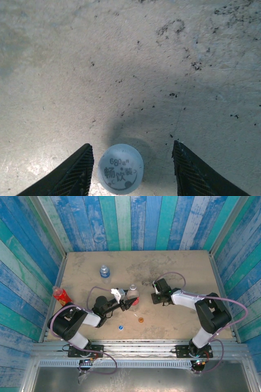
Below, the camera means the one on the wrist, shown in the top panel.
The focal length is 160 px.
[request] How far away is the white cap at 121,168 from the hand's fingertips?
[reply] ~1.2 centimetres
